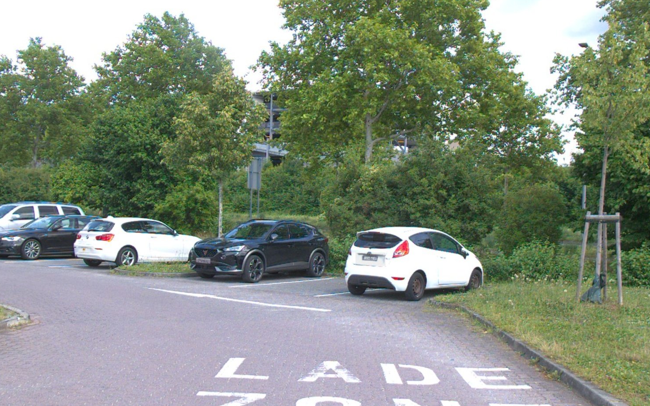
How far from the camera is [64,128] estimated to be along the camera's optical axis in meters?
51.2

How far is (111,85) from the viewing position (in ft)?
136

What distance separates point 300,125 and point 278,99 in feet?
12.0

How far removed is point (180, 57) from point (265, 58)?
1058cm

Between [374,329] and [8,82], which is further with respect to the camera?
[8,82]

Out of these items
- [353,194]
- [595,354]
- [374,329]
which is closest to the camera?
[595,354]

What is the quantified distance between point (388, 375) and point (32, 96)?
54.8m

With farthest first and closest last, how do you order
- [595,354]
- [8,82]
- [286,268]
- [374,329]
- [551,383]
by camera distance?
[8,82], [286,268], [374,329], [595,354], [551,383]

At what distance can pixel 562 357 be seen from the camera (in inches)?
300

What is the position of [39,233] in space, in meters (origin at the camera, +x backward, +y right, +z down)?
(-23.33, -9.40, 0.96)

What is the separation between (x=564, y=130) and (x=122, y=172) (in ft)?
107

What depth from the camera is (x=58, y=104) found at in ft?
170

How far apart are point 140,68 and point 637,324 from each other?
1396 inches

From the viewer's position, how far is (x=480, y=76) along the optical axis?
35.7m

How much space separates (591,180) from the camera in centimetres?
2187

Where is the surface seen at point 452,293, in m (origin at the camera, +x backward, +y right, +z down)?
(-14.51, 2.60, 1.76)

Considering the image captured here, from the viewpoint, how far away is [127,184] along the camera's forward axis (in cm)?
3205

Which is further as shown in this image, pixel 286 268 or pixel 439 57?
pixel 439 57

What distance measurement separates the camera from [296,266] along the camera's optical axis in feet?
62.6

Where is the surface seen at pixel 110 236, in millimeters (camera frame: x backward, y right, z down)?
(-20078, -6064, 888)

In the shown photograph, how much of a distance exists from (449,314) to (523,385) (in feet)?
17.2

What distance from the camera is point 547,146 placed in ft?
162

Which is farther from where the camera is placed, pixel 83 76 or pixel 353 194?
pixel 83 76
